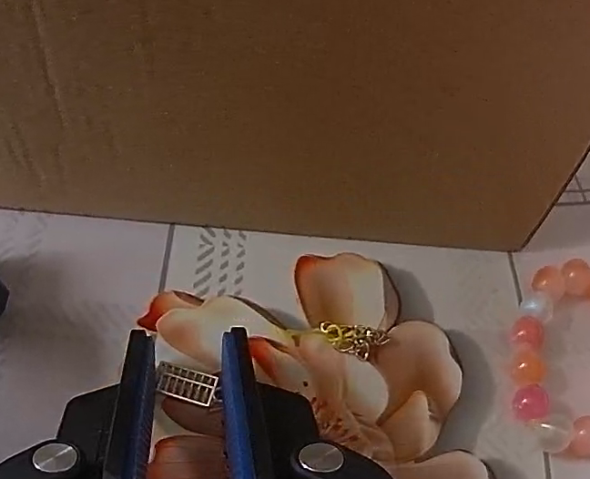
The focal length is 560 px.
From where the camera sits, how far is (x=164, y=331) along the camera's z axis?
130 mm

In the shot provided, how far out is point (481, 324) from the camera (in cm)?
14.2

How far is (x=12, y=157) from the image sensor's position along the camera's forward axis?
0.410 feet

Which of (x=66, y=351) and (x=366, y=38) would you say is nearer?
(x=366, y=38)

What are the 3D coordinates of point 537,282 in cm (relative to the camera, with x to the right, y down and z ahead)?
(6.8, 1.2, 14.5)

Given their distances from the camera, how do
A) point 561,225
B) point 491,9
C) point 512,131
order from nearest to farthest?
point 491,9 < point 512,131 < point 561,225

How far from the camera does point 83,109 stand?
112mm

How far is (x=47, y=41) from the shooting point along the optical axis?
3.78 inches

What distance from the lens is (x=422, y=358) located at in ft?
0.442

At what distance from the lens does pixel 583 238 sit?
0.160 metres

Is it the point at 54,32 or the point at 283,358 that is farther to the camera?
the point at 283,358

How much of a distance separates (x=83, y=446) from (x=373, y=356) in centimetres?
7.5

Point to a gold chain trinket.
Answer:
(350, 335)

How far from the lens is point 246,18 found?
0.094m

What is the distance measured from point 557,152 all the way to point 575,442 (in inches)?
2.72

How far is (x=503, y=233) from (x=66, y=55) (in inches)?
4.70

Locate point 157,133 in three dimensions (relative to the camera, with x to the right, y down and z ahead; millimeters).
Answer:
(-30, -23, 118)

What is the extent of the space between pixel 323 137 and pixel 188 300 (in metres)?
0.052
